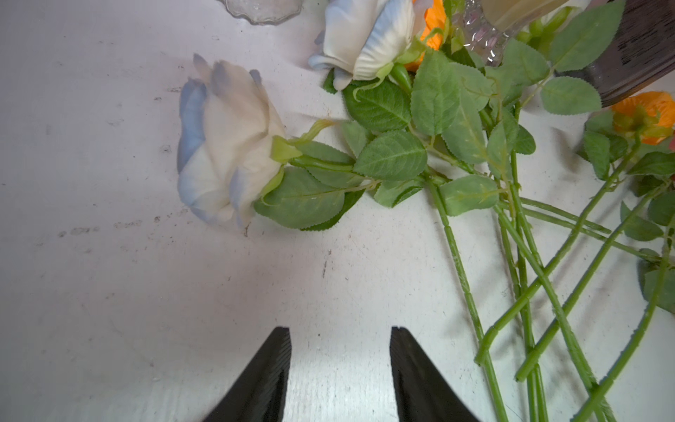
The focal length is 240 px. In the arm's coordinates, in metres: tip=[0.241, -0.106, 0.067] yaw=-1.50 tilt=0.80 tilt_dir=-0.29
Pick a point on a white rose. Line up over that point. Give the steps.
White rose: at (230, 120)
Where the gripper would land: (307, 319)
Error right in the image ~ -0.048 m
Error up in the image ~ 0.083 m
Image right, in the arm's axes = (cos(yaw), sin(yaw)) = (cos(-1.50), sin(-1.50)) = (0.071, -0.997)
Image up, in the arm's axes = (-sin(yaw), cos(yaw)) = (0.997, 0.071)
Move = error right * image right + error up * image up = -0.048 * (0.071, -0.997) + 0.083 * (0.997, 0.071) = (0.079, 0.054) m
Goal = tip + move = (0.241, -0.106) + (0.079, 0.054) = (0.320, -0.052) m
Distance to move = sqrt(0.079**2 + 0.054**2) = 0.096 m
Lined up before the move (within 0.02 m)? 0.096 >= 0.02, so no
